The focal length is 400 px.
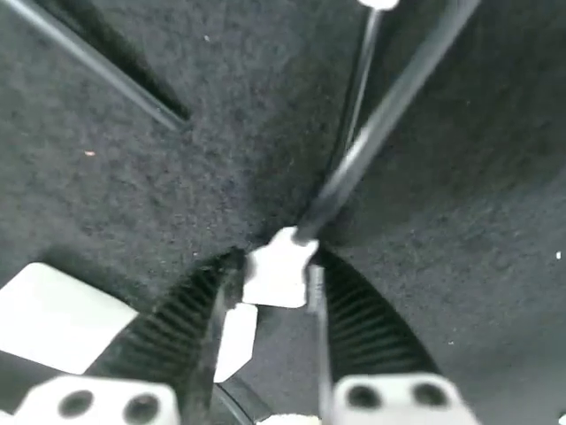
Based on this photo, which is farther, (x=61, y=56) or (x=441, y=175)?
(x=441, y=175)

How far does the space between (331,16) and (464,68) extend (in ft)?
0.115

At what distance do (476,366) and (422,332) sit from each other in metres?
0.047

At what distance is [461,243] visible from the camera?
13.8 centimetres

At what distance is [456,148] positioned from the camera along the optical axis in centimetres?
11.2

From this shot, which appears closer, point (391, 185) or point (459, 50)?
point (459, 50)

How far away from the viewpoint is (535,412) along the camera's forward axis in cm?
23.9

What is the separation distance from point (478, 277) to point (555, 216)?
0.035m

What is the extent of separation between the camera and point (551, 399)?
22.8 cm

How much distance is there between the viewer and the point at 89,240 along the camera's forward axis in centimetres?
13.3

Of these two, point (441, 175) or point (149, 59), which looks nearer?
point (149, 59)

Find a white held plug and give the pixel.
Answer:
(278, 278)

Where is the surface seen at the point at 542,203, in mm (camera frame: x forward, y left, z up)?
(126, -83, 1)

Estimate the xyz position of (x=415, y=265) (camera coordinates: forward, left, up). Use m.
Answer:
(0.145, -0.050, -0.021)

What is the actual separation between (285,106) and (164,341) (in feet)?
0.207

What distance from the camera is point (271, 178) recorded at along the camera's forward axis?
0.117m

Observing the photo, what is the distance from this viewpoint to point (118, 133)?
0.106 metres

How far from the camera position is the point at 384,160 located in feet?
0.375
